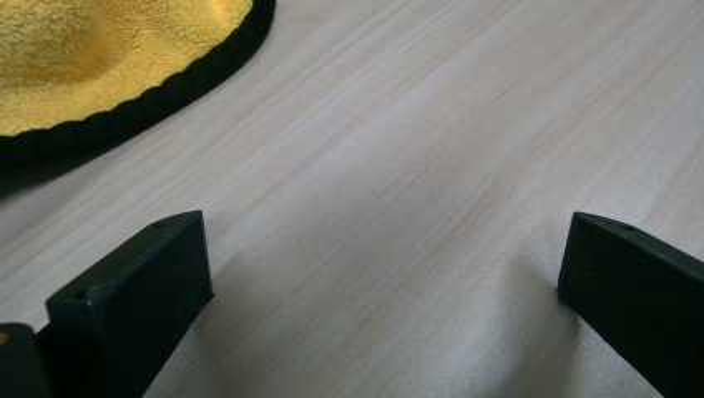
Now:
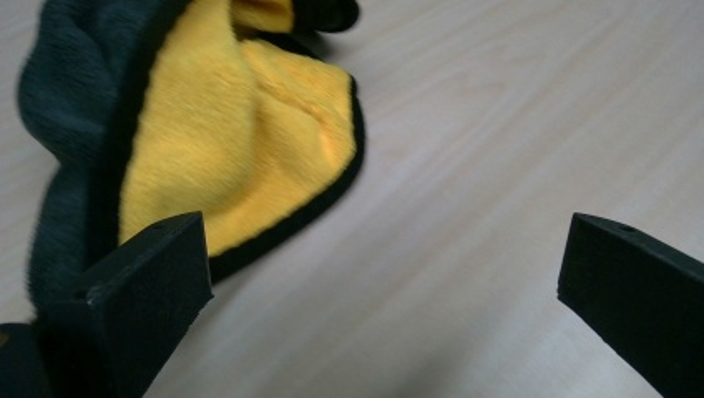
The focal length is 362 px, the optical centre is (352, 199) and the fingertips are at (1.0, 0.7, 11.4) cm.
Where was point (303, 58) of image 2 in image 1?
out of view
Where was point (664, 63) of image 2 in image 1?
out of view
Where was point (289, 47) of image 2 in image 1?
out of view
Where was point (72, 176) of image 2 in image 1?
out of view
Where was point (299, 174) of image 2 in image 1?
[176, 34]
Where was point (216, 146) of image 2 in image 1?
out of view
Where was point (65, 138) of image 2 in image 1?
out of view
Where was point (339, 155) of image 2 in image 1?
[231, 11]
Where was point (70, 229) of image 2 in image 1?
out of view
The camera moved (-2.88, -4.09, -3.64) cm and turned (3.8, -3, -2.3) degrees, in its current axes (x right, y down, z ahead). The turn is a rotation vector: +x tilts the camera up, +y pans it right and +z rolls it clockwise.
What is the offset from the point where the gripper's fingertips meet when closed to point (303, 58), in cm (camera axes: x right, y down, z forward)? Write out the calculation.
Same point in image 1: out of view, so can't triangulate
Depth by eye ~ 19.3 cm
Right of the camera = (x - centre x) * depth / focal length = (303 - 352) * 19.3 / 362 = -2.6 cm
Down from the camera = (y - centre y) * depth / focal length = (58 - 199) * 19.3 / 362 = -7.5 cm
Offset = (right, down, depth) - fingertips = (-2.6, -7.5, 19.3) - (1.0, 0.7, 11.4) = (-3.6, -8.2, 7.9) cm
If I closed now, would that point be between the fingertips? no
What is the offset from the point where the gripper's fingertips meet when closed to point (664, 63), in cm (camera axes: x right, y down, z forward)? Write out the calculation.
Same point in image 1: out of view, so can't triangulate
Depth by eye ~ 21.9 cm
Right of the camera ~ 19.1 cm
Down from the camera ~ -8.3 cm
Offset = (right, down, depth) - fingertips = (19.1, -8.3, 21.9) - (1.0, 0.7, 11.4) = (18.1, -9.0, 10.5) cm
If I closed now, would that point be between the fingertips? no
